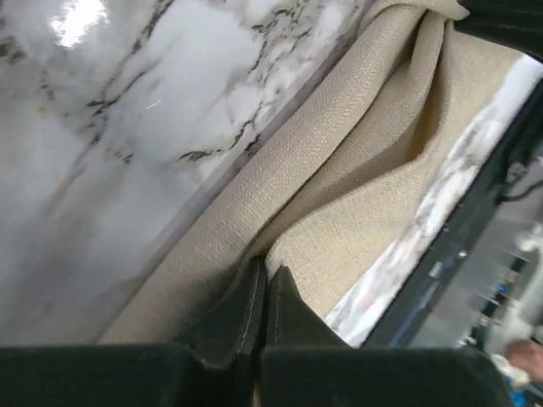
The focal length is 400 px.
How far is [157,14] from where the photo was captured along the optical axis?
0.298 feet

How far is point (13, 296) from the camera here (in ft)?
0.307

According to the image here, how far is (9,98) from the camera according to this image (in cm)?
7.8

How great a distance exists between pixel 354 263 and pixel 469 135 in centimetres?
16.5

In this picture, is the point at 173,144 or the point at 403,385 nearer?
the point at 403,385

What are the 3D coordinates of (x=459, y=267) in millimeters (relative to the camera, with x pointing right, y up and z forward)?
(209, -71, 434)

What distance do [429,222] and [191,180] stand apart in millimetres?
229

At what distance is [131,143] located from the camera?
3.90 inches

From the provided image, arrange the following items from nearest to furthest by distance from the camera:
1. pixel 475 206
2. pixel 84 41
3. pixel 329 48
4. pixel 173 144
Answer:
pixel 84 41 → pixel 173 144 → pixel 329 48 → pixel 475 206

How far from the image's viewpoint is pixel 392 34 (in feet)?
0.452

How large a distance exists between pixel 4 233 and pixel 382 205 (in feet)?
0.405

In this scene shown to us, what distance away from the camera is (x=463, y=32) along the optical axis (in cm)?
15.2

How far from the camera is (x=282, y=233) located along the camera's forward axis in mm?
135

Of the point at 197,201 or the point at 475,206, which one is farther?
the point at 475,206

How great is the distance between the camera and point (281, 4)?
0.114 m

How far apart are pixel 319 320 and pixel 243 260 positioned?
0.048m

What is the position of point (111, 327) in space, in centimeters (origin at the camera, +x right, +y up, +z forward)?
(-4.6, -3.6, 11.7)

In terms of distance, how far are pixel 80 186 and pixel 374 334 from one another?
0.285m

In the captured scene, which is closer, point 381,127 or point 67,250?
point 67,250

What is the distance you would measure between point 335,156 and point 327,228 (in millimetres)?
26

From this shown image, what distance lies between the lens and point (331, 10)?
0.129 metres

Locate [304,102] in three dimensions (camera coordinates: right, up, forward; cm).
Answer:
(1.1, 3.4, 13.8)

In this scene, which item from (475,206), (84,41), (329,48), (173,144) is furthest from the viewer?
(475,206)
